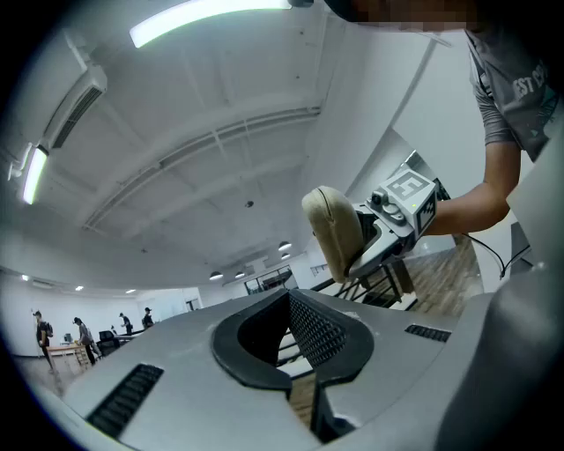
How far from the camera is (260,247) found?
23.155 feet

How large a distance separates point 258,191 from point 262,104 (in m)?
2.567

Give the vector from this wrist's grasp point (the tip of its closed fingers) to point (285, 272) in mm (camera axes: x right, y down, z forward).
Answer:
(20, 2534, 6791)

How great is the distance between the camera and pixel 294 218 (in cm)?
669.3

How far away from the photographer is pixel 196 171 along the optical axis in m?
2.422

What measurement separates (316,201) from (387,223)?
129mm

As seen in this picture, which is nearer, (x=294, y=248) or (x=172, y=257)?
(x=172, y=257)

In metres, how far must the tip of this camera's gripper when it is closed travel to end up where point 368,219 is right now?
0.198

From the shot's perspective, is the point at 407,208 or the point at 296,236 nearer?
the point at 407,208

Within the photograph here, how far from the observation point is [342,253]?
177 mm

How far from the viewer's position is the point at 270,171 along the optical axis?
3.329 metres

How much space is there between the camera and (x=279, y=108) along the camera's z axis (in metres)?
1.742

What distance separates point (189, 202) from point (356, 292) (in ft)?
16.313

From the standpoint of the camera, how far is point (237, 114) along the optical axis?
159.3 cm

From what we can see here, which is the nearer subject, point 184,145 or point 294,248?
point 184,145

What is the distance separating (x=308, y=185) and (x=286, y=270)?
4848 millimetres

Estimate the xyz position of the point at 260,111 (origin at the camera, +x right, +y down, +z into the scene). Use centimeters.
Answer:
(-37.4, -175.9, 167.8)

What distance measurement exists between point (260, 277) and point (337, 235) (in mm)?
7226

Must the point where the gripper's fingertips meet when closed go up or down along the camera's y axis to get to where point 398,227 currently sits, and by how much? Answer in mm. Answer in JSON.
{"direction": "up", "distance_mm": 49}

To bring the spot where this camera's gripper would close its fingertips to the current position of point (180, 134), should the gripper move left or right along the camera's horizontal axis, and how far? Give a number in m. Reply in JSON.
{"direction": "left", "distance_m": 1.539}

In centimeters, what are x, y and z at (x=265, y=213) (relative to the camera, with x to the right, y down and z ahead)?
(-77.6, -45.4, 541.6)

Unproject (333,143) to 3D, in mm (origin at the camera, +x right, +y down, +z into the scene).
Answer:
(894, -1493, 2130)

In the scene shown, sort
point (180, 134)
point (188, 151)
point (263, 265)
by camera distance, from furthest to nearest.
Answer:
1. point (263, 265)
2. point (188, 151)
3. point (180, 134)

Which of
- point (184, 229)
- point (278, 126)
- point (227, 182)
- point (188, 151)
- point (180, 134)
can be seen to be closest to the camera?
point (180, 134)

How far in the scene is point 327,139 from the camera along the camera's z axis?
87.46 inches

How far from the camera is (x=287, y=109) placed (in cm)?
179.9

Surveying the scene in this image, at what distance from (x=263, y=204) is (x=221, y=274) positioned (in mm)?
3557
